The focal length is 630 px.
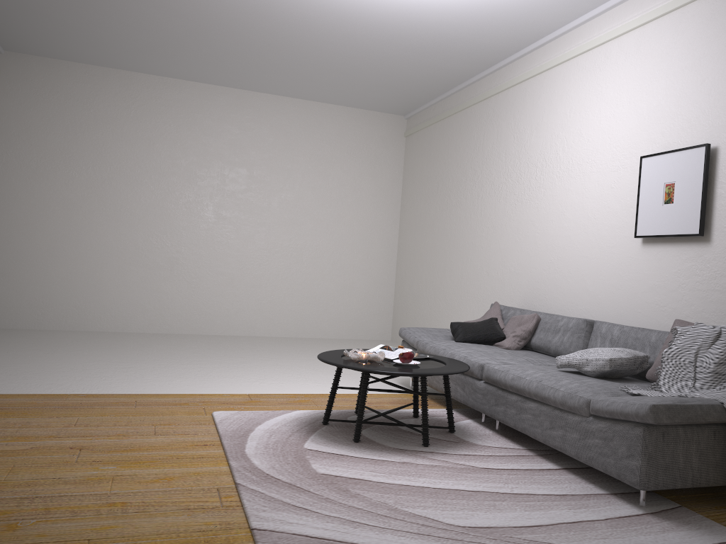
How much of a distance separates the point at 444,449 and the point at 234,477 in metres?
1.22

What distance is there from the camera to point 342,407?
444 centimetres

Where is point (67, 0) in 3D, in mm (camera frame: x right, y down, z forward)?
(-2877, -2446, 5637)

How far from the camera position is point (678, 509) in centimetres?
283

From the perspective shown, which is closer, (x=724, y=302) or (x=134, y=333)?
(x=724, y=302)

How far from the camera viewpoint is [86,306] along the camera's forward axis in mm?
7624

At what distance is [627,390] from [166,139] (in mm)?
6534

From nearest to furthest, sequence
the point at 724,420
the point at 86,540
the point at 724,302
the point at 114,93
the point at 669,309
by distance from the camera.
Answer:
the point at 86,540 → the point at 724,420 → the point at 724,302 → the point at 669,309 → the point at 114,93

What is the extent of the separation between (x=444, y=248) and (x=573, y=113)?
2602 millimetres

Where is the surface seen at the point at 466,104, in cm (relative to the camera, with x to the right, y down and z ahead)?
(89, -192, 716)

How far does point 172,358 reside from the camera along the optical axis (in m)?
6.06

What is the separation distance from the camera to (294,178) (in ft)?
27.7

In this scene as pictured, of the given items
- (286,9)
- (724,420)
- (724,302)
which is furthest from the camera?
(286,9)

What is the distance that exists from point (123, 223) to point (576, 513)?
669cm

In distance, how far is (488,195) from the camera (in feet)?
21.6

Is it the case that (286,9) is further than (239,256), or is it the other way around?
(239,256)

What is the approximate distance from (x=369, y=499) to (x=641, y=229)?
9.19 ft

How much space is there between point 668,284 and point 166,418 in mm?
3330

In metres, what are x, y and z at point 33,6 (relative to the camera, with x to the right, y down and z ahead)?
(-3.30, -2.48, 5.85)

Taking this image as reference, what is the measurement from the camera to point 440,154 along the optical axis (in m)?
7.80

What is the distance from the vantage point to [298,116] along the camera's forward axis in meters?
8.44

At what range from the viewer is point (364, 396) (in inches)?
141

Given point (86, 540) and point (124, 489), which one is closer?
point (86, 540)
